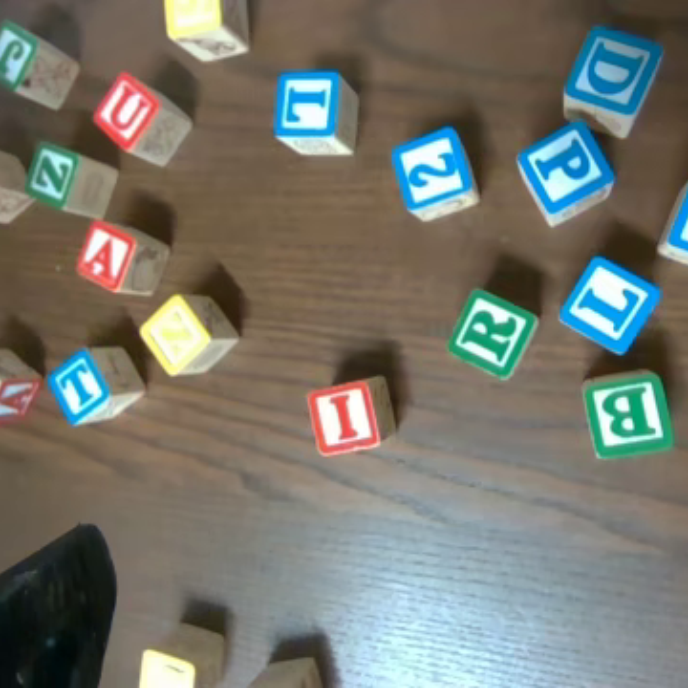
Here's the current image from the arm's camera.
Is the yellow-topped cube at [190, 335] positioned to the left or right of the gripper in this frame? Left
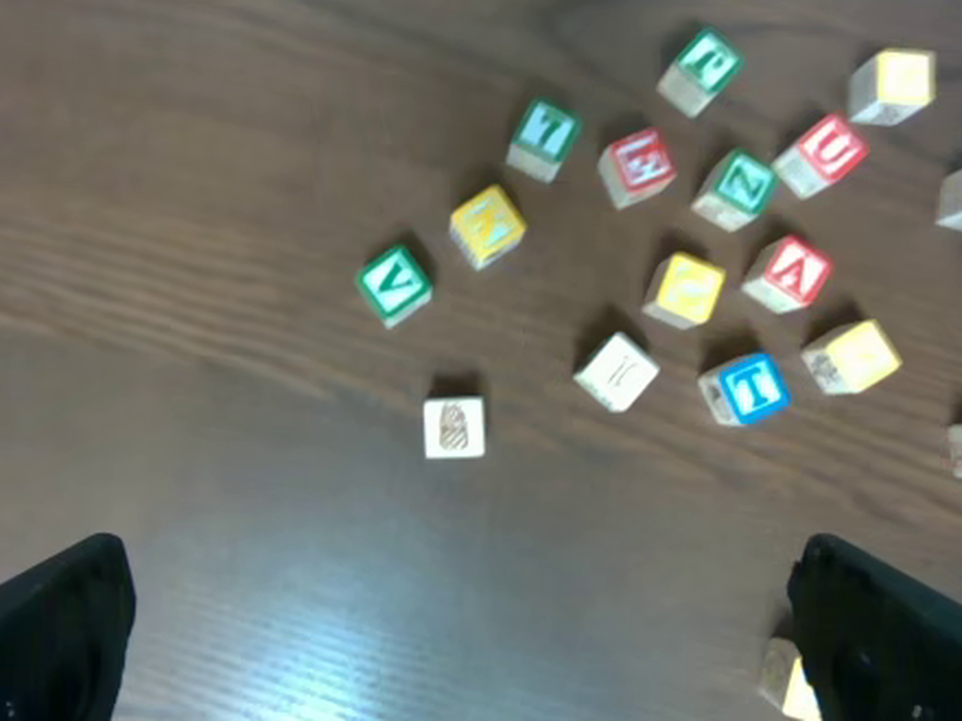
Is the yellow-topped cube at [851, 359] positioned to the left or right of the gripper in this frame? Right
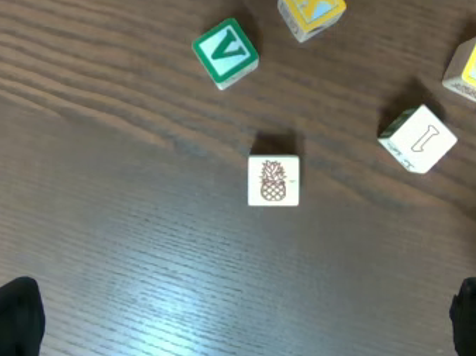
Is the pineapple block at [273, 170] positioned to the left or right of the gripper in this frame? Right
